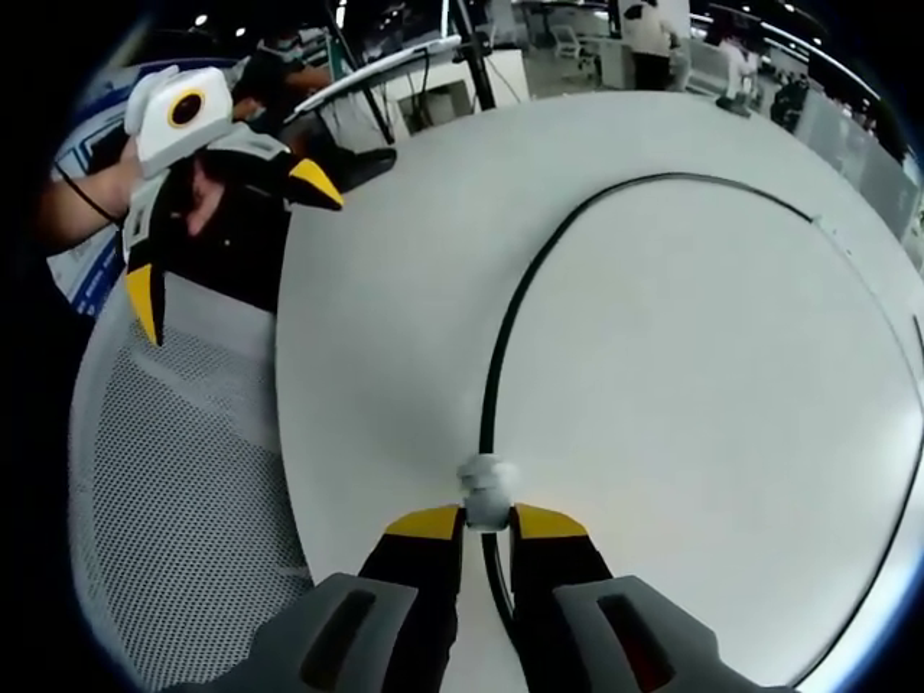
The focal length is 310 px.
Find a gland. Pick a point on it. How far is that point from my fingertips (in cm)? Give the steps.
Where the fingertips would meet: pixel (484, 499), depth ≈ 12.5 cm
Gland: pixel (488, 487), depth ≈ 11.2 cm
Forward = object depth - fingertip depth = 11.2 - 12.5 = -1.3 cm
Right of the fingertips ≈ 0.1 cm
Down from the fingertips ≈ -1.2 cm
Straight-line distance = √(forward² + right² + down²) = √((-1.3)² + 0.1² + (-1.2)²) = 1.8 cm
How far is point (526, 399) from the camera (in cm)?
15.3
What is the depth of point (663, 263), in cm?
17.3
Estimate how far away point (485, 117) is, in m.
0.37
